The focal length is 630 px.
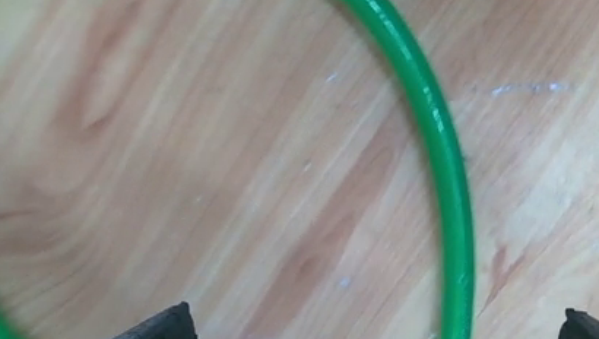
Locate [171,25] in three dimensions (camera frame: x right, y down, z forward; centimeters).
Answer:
(-4.2, -4.8, 23.1)

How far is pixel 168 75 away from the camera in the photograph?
232 mm

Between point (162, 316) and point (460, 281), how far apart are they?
0.416 ft

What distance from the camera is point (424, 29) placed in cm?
23.1

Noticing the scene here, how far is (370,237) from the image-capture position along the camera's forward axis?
0.23 meters

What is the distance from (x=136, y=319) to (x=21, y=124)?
78 mm

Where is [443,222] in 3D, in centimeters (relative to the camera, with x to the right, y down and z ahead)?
(5.3, 1.9, 22.6)

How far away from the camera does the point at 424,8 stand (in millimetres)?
230

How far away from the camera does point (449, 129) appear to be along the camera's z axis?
223 mm

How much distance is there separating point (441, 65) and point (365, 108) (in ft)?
0.10

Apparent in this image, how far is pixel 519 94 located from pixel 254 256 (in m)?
0.12

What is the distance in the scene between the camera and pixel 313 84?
0.760 feet

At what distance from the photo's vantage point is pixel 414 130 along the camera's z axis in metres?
0.23

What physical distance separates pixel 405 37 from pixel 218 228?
3.72 inches

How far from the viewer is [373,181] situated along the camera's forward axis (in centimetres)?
23.3

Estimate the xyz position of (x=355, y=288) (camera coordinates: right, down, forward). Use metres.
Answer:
(0.021, 0.045, 0.235)

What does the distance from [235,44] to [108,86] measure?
46 mm

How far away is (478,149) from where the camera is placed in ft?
0.76
